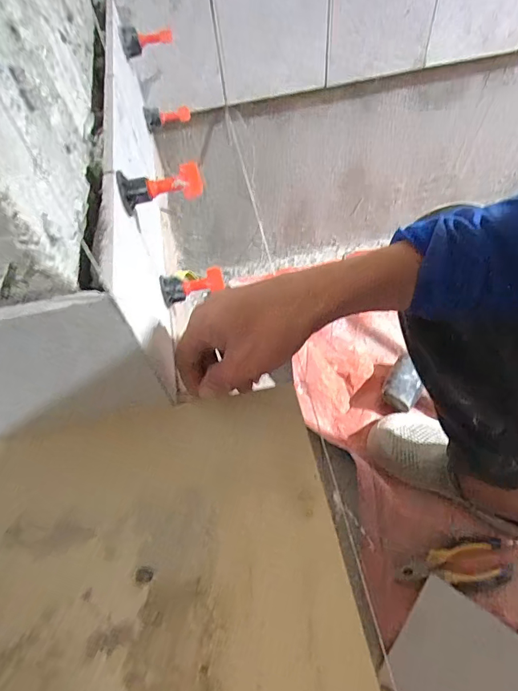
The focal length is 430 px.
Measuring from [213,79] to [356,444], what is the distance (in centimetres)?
60.9

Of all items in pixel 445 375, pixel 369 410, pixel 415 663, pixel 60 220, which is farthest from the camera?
pixel 369 410

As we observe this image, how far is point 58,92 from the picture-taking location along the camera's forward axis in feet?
0.936

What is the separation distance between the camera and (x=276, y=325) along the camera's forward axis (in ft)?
0.915

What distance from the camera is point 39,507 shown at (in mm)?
316

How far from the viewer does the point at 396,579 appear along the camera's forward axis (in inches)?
23.94

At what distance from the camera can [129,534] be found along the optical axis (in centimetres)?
30.1

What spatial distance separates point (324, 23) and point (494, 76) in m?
0.299

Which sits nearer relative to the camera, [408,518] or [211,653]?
[211,653]

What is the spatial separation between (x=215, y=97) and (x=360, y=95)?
0.756ft

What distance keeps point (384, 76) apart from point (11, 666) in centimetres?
79.3

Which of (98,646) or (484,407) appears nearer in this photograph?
(98,646)

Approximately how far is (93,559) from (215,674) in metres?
0.108

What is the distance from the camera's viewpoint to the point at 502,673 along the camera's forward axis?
54.1cm

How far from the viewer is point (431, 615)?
1.903ft

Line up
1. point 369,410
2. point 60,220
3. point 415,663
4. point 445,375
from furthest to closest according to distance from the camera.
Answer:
point 369,410 → point 415,663 → point 445,375 → point 60,220

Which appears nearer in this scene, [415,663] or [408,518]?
[415,663]

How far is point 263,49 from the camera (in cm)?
58.2

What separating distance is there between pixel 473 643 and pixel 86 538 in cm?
54.1

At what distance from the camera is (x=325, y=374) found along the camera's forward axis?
0.786 metres

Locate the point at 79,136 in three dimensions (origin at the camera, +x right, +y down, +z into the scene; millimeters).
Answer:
(-130, -151, 309)

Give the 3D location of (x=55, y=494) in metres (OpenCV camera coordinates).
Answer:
(-0.152, 0.111, 0.319)

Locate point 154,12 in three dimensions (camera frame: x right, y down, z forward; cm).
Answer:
(-12.9, -40.9, 52.5)
